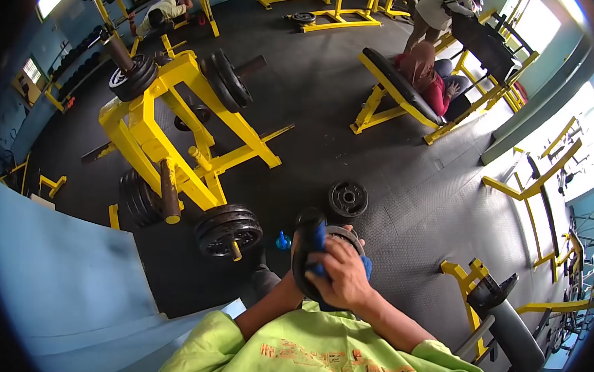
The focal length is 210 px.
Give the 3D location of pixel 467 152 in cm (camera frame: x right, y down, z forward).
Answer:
(168.3, -33.4, 154.8)

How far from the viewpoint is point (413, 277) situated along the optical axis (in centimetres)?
124.0

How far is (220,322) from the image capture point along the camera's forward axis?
25.0 cm

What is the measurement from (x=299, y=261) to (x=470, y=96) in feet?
8.71

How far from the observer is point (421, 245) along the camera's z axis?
1.27m

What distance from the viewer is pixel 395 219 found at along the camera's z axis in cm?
132.6

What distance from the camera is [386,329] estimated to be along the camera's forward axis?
27.1cm

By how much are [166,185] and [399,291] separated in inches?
59.31

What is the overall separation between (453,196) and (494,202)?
29.11 inches

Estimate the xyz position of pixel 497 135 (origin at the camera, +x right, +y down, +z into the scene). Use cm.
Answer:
(260.4, -66.0, 171.1)

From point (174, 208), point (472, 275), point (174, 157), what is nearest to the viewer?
point (174, 208)

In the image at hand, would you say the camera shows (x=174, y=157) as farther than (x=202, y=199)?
No

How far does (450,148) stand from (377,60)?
118.6 centimetres

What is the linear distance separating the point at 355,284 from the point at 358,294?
0.066 feet

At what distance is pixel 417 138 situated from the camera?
1.50m

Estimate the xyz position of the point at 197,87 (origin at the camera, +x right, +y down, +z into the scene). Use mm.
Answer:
(-328, -320, 575)

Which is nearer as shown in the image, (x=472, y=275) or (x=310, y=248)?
(x=310, y=248)

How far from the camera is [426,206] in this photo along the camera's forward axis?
1.36 metres

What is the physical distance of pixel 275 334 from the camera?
0.845ft

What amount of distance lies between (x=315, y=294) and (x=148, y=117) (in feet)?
1.90

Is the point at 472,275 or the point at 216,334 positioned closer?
the point at 216,334

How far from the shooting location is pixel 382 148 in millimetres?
1447

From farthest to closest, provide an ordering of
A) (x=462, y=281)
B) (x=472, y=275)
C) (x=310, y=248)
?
(x=462, y=281) → (x=472, y=275) → (x=310, y=248)
